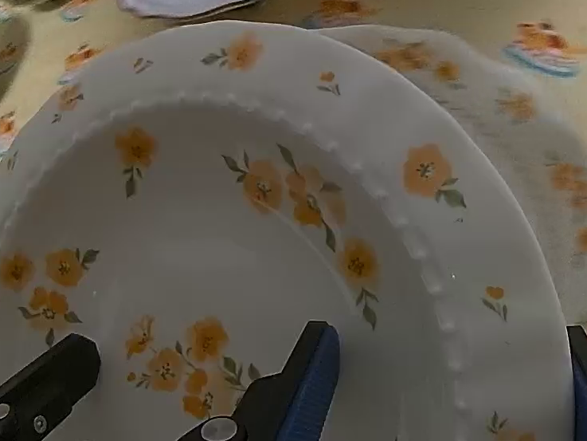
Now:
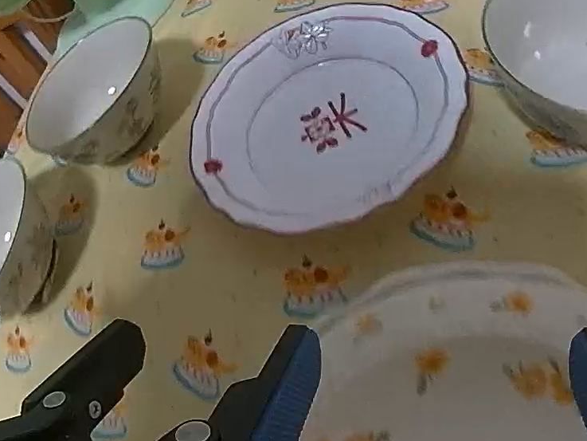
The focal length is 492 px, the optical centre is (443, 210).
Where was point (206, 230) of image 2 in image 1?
[121, 43]
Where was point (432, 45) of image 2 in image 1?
out of view
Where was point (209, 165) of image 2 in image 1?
out of view
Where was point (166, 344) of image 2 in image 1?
hidden
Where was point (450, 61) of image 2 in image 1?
out of view
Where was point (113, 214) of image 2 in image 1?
[42, 47]
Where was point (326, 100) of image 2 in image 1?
out of view
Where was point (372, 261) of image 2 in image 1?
hidden
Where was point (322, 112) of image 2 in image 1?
out of view
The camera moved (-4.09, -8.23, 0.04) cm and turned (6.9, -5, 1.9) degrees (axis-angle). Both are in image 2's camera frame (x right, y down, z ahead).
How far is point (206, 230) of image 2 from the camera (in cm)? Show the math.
In image 1: (121, 43)
Lens distortion: too large to triangulate
Depth by eye ≈ 28.7 cm
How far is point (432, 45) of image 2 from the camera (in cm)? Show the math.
In image 1: out of view, so can't triangulate
Depth by eye ≈ 29.9 cm
